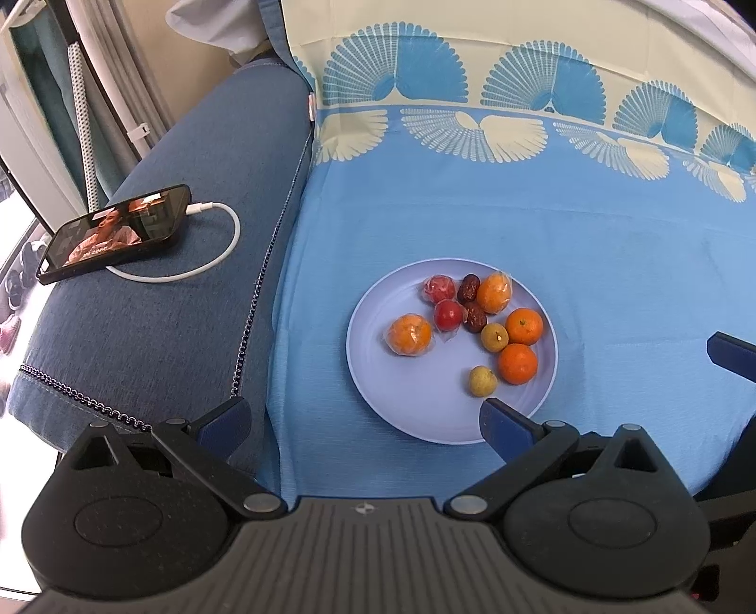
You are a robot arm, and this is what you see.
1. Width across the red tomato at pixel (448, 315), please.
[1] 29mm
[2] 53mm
[1]
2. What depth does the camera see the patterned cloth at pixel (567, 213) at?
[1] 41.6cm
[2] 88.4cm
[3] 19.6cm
[1]
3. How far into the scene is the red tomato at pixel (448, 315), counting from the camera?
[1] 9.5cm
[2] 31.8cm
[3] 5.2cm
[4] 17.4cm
[2]
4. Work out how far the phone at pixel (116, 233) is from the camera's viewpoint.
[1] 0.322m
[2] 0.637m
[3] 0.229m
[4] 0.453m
[3]
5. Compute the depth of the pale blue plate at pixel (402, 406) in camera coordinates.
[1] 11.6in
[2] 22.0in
[1]
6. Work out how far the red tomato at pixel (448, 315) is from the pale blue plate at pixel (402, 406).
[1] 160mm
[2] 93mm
[2]
